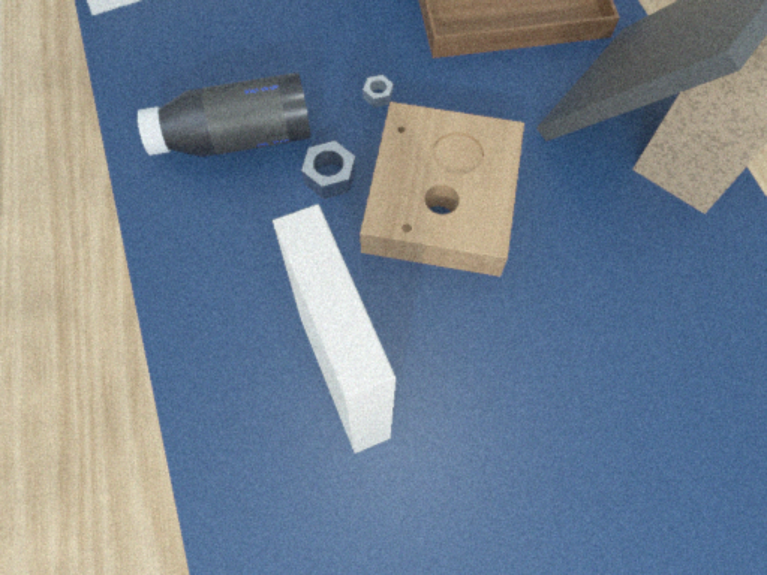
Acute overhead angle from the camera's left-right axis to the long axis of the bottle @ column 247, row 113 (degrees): 12
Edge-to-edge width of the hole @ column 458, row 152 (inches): 1.3
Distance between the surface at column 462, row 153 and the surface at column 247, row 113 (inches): 5.6
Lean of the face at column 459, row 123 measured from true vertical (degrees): 90
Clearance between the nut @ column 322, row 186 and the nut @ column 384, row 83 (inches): 1.9
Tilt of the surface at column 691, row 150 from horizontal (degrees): 90
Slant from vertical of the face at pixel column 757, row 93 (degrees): 90
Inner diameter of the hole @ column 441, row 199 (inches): 0.9
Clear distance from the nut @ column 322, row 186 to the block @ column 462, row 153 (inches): 0.6
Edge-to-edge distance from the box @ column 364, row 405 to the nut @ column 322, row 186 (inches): 3.2
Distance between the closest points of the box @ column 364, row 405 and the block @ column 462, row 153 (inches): 1.7
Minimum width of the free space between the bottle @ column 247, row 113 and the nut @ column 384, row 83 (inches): 1.7
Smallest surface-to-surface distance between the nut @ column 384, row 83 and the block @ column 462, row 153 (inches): 0.7
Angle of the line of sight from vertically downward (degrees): 24
